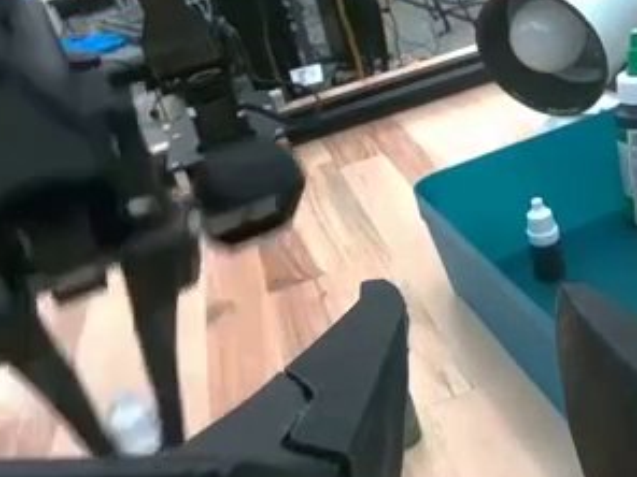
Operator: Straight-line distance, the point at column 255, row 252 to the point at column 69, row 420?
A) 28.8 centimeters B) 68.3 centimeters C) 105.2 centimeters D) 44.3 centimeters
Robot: A
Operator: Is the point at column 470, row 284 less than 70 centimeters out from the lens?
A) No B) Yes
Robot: B
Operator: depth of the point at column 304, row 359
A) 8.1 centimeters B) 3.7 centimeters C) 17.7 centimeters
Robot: A
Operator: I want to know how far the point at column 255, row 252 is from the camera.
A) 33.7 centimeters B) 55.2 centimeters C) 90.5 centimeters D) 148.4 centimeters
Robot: B
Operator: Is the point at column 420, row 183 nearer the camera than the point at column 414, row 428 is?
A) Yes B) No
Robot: B
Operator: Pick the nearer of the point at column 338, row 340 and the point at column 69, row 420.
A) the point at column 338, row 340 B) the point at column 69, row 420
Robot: A
